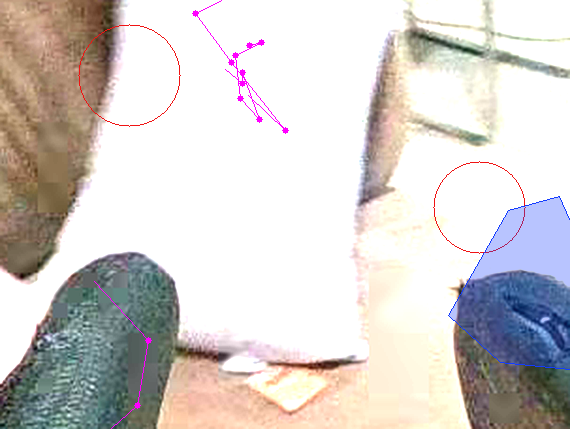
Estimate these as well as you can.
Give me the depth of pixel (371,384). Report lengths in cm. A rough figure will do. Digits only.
62

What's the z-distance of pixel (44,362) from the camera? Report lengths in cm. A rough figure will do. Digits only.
7

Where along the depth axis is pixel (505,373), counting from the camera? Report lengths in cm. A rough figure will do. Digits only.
8

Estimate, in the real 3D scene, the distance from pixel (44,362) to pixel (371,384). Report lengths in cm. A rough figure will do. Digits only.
57

